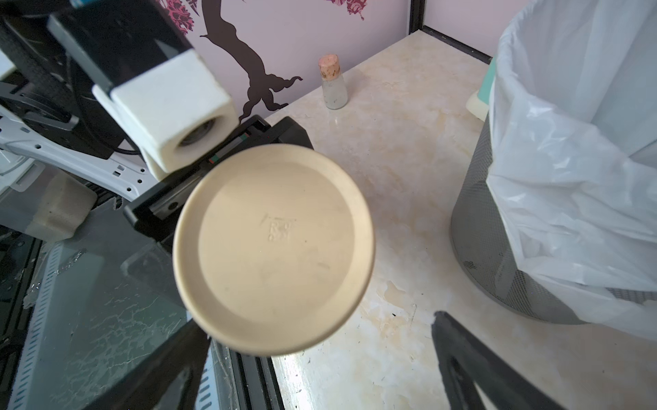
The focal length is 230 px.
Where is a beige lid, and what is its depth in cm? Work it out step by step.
Location: (274, 238)
Endpoints: (173, 261), (373, 237)
Size in the image = sqrt((373 - 173)^2 + (261 - 237)^2) = 201 px
Physical size ≈ 7.9 cm
Distance from the camera = focal length * physical size / size in the image = 230 * 7.9 / 201 = 9.0 cm
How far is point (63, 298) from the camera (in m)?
0.535
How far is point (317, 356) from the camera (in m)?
0.356
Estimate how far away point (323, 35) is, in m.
0.649
